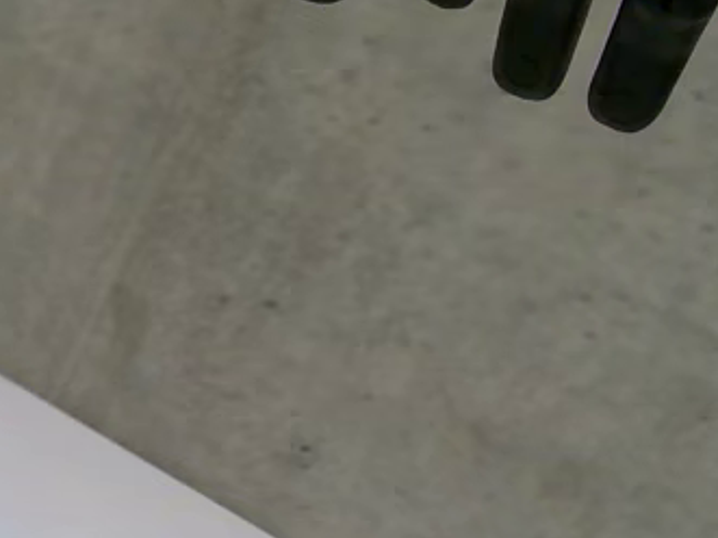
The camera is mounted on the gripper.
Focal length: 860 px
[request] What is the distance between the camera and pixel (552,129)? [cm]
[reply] I'd estimate 64.0 centimeters.
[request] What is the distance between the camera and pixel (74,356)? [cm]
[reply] I'd estimate 70.6 centimeters.
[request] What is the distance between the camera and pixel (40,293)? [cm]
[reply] I'd estimate 70.7 centimeters.
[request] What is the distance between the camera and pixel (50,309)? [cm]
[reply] I'd estimate 70.7 centimeters.
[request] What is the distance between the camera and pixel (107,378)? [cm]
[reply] I'd estimate 70.3 centimeters.
